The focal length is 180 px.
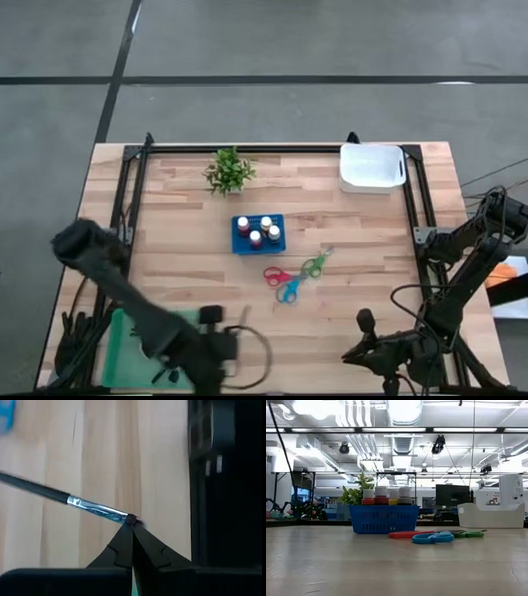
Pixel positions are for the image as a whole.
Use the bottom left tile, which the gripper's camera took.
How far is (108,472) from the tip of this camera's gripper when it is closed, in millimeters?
129

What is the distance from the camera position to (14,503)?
204 millimetres

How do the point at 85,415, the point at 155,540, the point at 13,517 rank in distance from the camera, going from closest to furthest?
the point at 155,540 < the point at 13,517 < the point at 85,415

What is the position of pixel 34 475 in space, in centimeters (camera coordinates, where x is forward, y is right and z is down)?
(21.0, -12.1, -2.8)

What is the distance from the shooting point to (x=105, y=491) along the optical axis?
0.726 ft

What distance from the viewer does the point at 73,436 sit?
0.730ft

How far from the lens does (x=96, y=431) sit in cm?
22.8

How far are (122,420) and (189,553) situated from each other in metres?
0.193

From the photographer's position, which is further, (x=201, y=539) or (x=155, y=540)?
(x=201, y=539)

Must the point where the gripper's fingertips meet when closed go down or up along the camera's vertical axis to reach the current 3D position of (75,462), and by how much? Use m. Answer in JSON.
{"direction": "up", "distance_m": 0.066}

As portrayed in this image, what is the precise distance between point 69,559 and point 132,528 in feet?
0.477

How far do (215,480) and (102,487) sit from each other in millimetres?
145

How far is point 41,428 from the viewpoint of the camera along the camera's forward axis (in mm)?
218

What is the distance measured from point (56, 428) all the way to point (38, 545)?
150 millimetres

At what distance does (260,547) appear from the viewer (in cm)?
24.0

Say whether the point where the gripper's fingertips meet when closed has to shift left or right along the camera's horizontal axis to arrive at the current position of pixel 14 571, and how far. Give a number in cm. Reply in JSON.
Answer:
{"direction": "left", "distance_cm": 2.3}

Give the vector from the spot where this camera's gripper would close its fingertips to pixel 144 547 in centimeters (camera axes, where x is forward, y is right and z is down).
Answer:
(-3.5, 0.5, 0.1)

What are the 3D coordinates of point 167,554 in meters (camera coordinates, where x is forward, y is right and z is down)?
(0.069, 0.014, 0.022)

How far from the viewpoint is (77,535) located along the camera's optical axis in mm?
211

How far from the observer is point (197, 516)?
0.764 ft

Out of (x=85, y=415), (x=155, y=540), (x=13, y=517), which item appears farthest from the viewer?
(x=85, y=415)

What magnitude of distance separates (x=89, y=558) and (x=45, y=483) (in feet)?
0.352

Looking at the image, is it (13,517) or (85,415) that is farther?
(85,415)

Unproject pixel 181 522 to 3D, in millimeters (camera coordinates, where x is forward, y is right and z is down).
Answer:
(231, 63, 31)

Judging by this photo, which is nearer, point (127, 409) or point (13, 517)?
point (13, 517)

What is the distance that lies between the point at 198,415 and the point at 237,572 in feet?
0.838

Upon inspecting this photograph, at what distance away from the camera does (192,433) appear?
22.5cm
